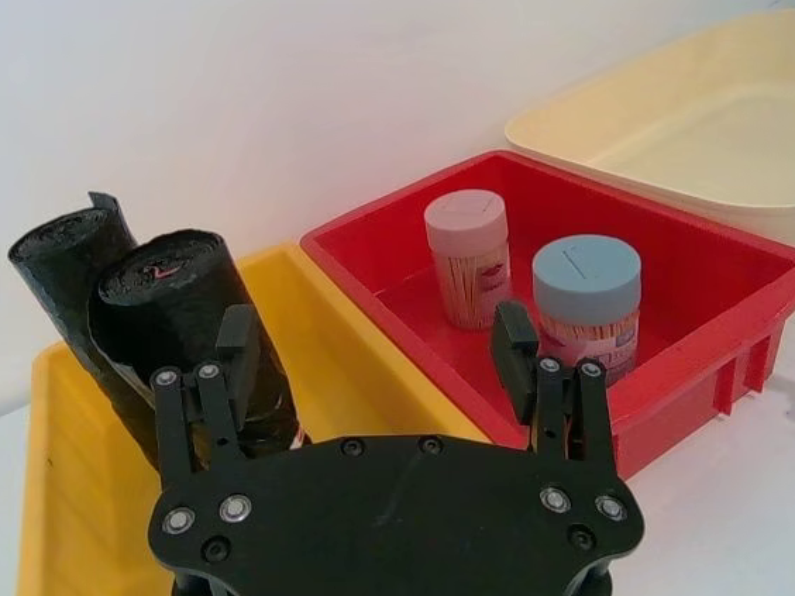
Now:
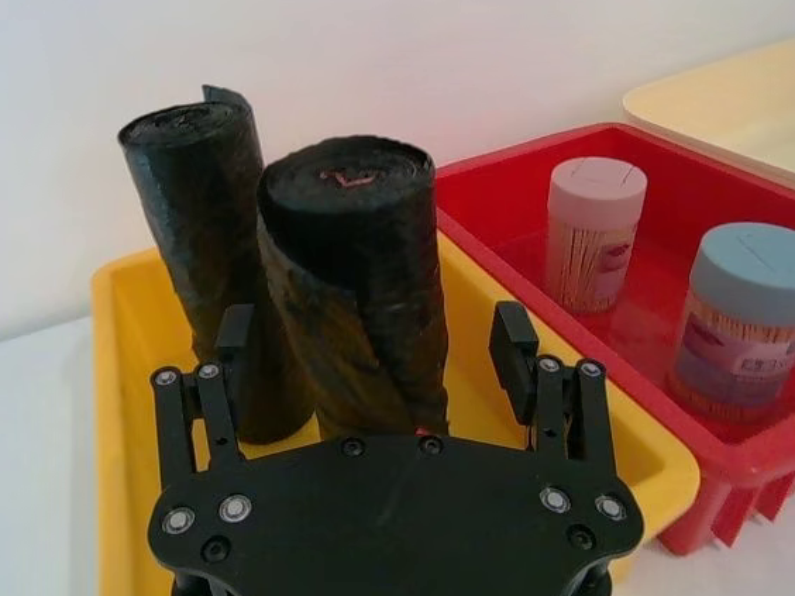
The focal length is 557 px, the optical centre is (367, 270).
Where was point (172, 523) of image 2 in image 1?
on the gripper
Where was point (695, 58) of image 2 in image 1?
[575, 76]
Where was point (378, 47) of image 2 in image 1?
[261, 122]
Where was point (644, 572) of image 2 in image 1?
hidden
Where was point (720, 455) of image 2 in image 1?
hidden
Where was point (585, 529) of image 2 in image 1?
on the gripper
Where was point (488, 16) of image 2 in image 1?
[360, 77]
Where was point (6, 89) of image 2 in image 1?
out of view
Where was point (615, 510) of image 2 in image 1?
on the gripper
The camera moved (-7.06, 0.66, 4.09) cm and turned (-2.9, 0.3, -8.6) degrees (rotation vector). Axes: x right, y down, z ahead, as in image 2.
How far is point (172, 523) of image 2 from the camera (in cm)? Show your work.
Same point in image 1: it moves with the camera, so can't triangulate
Depth by eye ≈ 10.4 cm
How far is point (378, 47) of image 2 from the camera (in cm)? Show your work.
Same point in image 1: (261, 122)
Lens distortion: small
With the camera's turn undone = (261, 122) rotated by (2.9, -0.3, 8.6) degrees = (282, 77)
Shift in x = 282 − 378 = -96 px
Pixels from centre = 282 − 367 = -85 px
Depth = (focal length × move right − pixels from centre × move ahead) ÷ shift = (557 × (-7.06) − (-85) × 4.09) ÷ (-96) = (-3932.42 − (-347.65)) ÷ (-96) = -3584.77 ÷ (-96) = 37.3 cm
